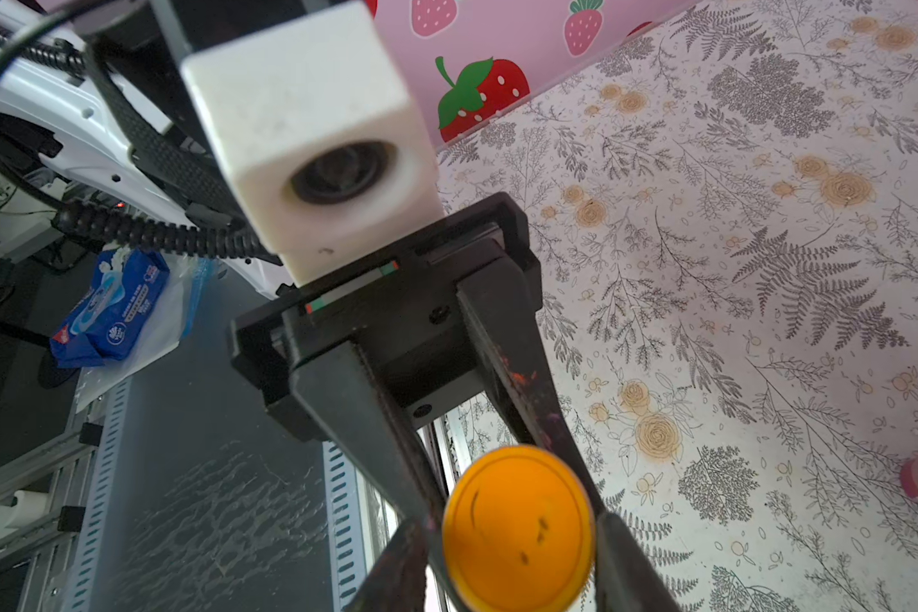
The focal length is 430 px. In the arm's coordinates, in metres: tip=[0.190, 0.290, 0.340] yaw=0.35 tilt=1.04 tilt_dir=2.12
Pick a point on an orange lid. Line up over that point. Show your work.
Orange lid: at (517, 546)
Spot straight below the gripper: (509, 543)
Offset right in the picture: about 0.006 m
Offset up in the picture: about -0.001 m
Picture right, in the arm's axes = (cos(yaw), sin(yaw)) = (cos(0.35), sin(0.35)) = (0.939, 0.343)
Picture up, in the arm's axes = (-sin(yaw), cos(yaw)) = (-0.343, 0.939)
Move = offset right * picture right + offset up * picture up = 0.006 * (0.939, 0.343) + (-0.001) * (-0.343, 0.939) = (0.006, 0.001) m
Goal = tip + move = (0.190, 0.290) + (0.006, 0.001) = (0.196, 0.291) m
Length of the move = sqrt(0.006^2 + 0.001^2) = 0.006 m
Lined up to begin with (within 0.02 m)? 0.006 < 0.02, so yes
